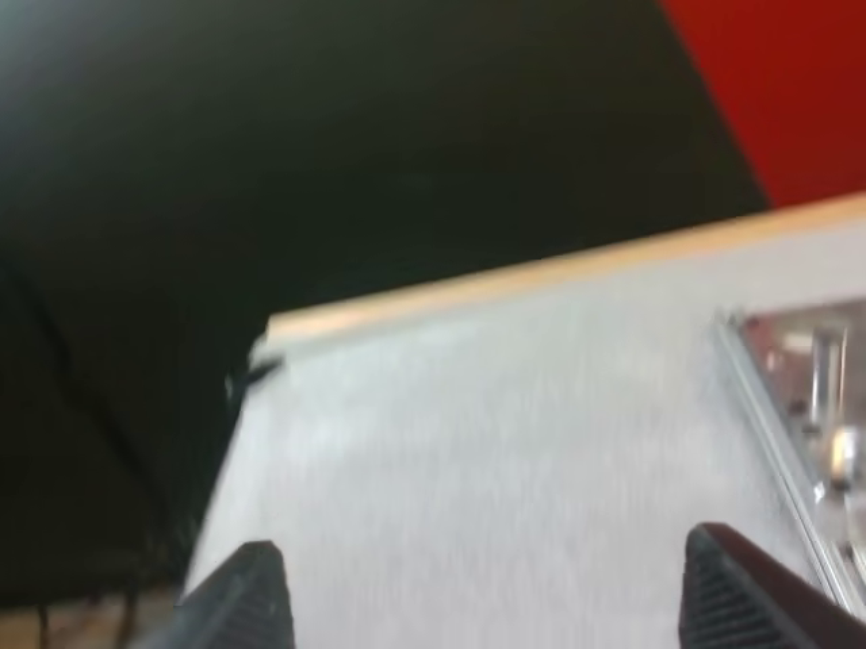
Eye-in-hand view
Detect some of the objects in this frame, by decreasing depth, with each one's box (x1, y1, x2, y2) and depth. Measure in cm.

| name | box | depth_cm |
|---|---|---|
| metal tray | [714, 300, 866, 619] | 50.9 |
| silver metal cylinder | [809, 329, 847, 429] | 46.5 |
| silver metal cylinder | [828, 426, 861, 491] | 45.8 |

